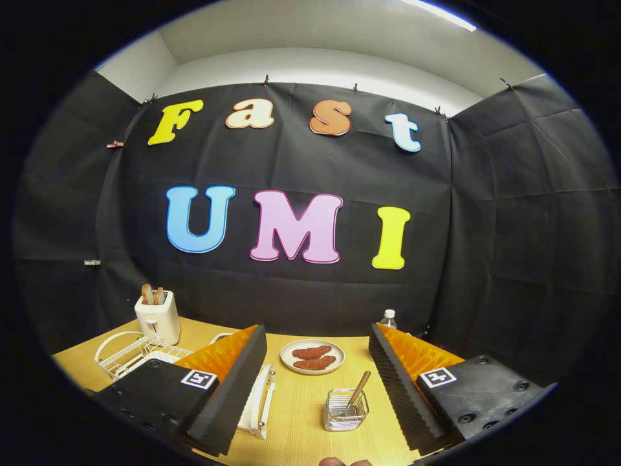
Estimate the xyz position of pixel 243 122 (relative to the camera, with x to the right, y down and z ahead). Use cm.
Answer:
(-31.6, -59.1, 82.0)

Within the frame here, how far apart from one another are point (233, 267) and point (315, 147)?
666 millimetres

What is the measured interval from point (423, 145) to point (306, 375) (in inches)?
48.23

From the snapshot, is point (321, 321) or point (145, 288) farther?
point (321, 321)

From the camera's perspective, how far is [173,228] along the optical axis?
768 millimetres

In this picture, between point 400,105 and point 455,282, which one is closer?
point 455,282

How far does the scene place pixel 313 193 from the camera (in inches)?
32.88

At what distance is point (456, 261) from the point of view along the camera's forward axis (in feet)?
2.730

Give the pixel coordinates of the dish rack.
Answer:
(129, 353)

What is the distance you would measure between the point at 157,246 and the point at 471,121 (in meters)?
1.715

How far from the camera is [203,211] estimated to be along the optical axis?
0.785 m

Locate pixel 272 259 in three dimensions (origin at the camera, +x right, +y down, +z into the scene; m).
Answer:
(-0.150, 0.115, 0.806)

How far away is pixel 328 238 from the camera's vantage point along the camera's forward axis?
0.832 meters

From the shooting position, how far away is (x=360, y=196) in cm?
85.6

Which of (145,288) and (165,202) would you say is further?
(165,202)

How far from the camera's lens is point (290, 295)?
802mm

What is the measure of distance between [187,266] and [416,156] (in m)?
1.197

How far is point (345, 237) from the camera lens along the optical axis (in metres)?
0.841
